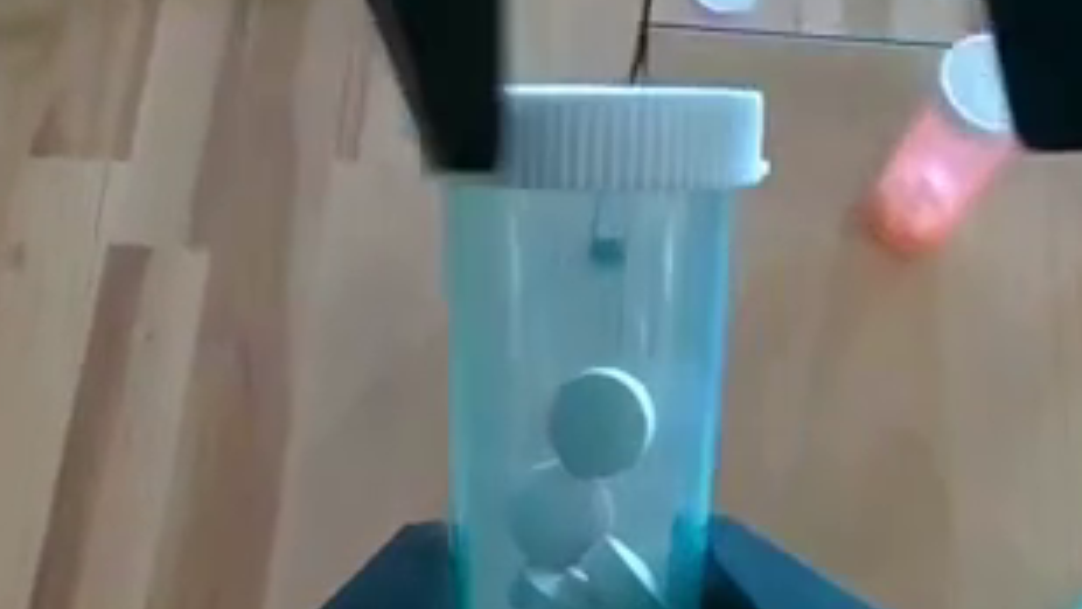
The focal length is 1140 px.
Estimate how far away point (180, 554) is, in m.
0.427
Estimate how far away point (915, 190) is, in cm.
29.1
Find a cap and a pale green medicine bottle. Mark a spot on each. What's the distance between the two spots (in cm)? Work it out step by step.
Cap: at (618, 141), depth ≈ 8.6 cm
Pale green medicine bottle: at (579, 491), depth ≈ 9.3 cm
Offset in the image plane ≈ 2.7 cm
Depth offset = 9.3 − 8.6 = 0.7 cm
Total distance = √(offset in the image plane² + depth offset²) = √(2.7² + 0.7²) = 2.8 cm
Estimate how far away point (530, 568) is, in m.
0.095
